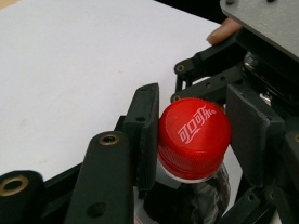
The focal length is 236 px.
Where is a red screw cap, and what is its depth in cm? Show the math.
Location: (194, 136)
Edge pixels: (192, 181), (195, 98)
Size in the image = √((195 − 192)² + (181 − 98)²) = 83 px
Actual size ≈ 3.6 cm
Distance = focal length × actual size / size in the image = 236 × 3.6 / 83 = 10.2 cm
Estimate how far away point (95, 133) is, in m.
0.304
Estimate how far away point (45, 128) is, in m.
0.296
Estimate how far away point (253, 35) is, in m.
0.108
